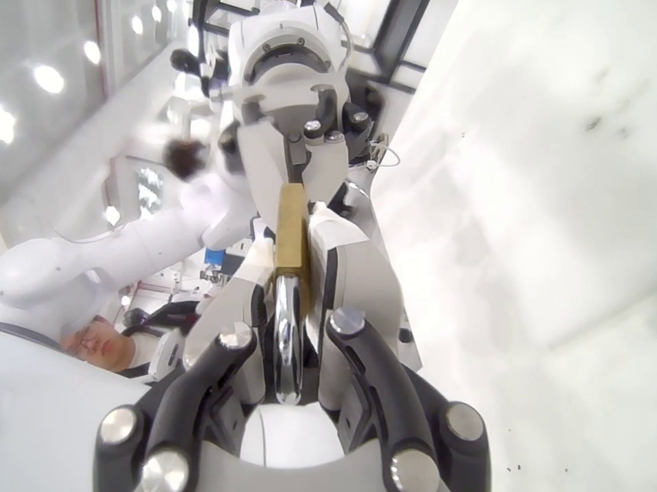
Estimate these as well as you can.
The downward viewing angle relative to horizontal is 15 degrees.
